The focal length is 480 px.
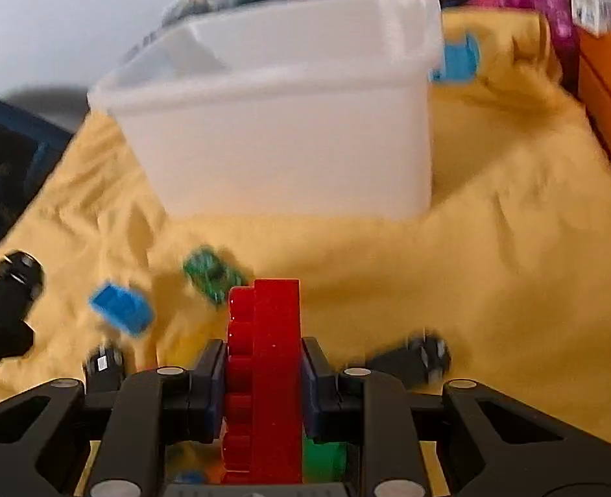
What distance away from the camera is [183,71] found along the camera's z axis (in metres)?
0.464

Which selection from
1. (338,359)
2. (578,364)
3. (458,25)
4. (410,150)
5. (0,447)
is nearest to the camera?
(0,447)

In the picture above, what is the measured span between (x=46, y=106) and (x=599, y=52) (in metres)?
1.153

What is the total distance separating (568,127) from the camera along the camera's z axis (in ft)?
1.318

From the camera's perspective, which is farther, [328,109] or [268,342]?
[328,109]

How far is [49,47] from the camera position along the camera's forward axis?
0.911 metres

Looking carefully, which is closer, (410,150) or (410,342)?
(410,342)

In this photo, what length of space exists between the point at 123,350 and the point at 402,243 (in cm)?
21.8

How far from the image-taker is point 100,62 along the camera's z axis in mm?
935

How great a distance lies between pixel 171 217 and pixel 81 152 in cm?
20.9

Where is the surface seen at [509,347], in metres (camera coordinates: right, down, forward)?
(0.123, 0.059, 0.268)

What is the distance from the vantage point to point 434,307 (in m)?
0.307

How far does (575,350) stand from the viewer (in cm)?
25.3

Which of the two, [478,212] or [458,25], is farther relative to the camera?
[458,25]

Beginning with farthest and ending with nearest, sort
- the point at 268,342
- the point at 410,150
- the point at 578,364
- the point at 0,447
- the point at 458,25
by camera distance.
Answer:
the point at 458,25, the point at 410,150, the point at 578,364, the point at 268,342, the point at 0,447

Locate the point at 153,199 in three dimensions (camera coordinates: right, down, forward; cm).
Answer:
(-15.0, -4.8, 46.0)

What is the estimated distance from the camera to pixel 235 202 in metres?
0.406

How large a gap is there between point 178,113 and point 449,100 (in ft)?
0.959

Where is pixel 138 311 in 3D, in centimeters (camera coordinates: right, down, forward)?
(-11.9, 4.6, 33.0)

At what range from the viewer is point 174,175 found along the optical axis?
40.0cm

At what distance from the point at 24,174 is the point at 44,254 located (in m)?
0.608

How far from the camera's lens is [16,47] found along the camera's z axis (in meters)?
0.912

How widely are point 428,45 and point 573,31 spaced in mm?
297
